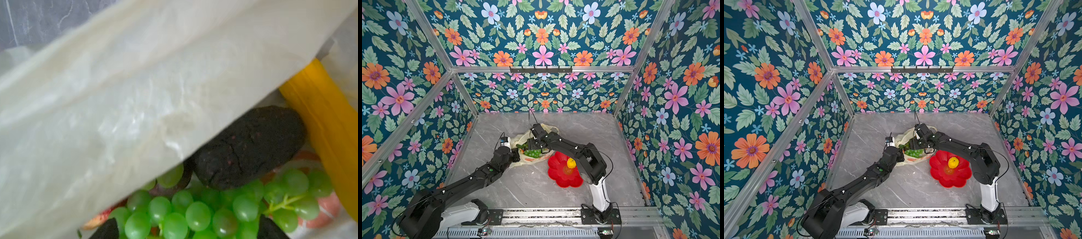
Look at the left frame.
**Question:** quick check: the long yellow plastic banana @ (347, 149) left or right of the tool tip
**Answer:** right

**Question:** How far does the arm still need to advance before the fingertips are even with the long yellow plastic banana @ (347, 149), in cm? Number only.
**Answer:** 3.3

